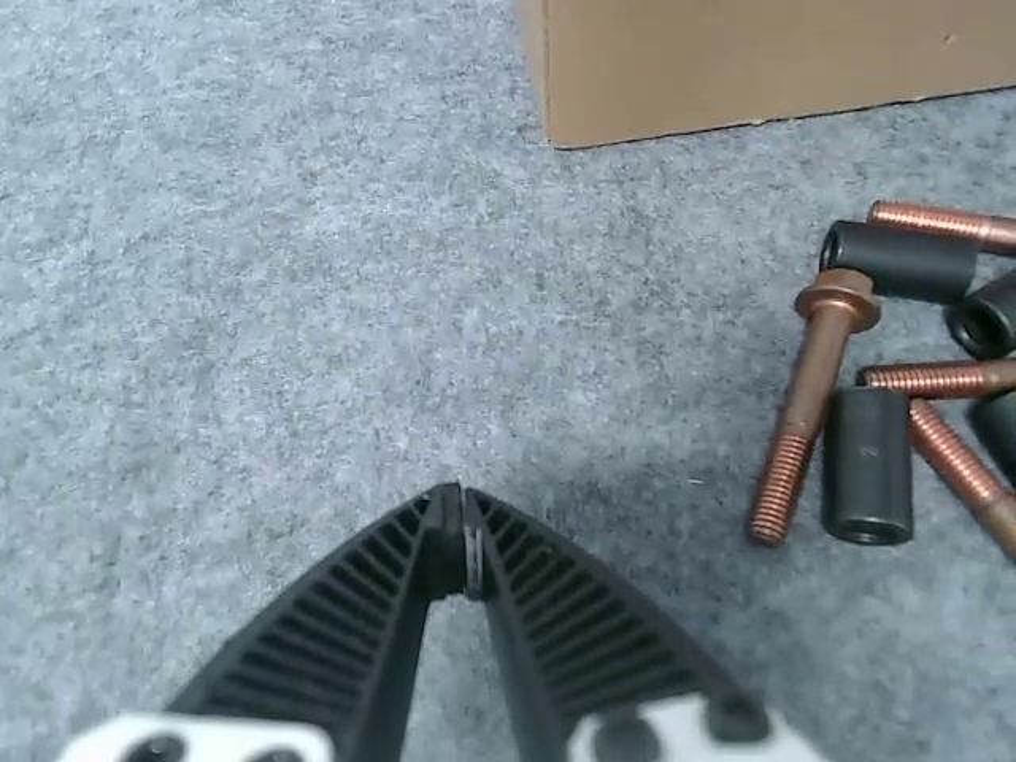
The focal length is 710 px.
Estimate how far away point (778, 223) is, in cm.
21.4
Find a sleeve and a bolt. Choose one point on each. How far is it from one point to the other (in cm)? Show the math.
Sleeve: pixel (872, 464), depth ≈ 16.3 cm
Bolt: pixel (810, 405), depth ≈ 17.6 cm
Difference in the image plane ≈ 1.5 cm
Depth difference = 17.6 − 16.3 = 1.3 cm
Total distance = √(difference in the image plane² + depth difference²) = √(1.5² + 1.3²) = 2.0 cm
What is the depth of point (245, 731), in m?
0.074
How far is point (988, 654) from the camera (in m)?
0.158
